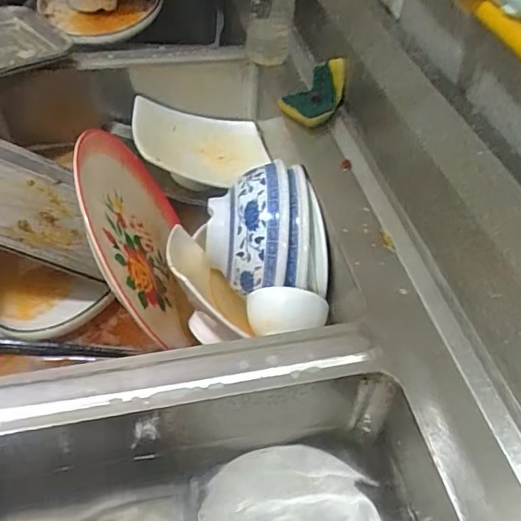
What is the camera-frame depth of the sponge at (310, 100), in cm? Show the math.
Edges: (285, 115), (345, 59)
Physical size across the view ≈ 10.7 cm
Size in pixels = √((345 - 285)² + (115 - 59)²) = 82 px
Focal length ≈ 500 px
Distance from the camera = focal length × physical size / size in pixels = 500 × 10.7 / 82 = 65.2 cm
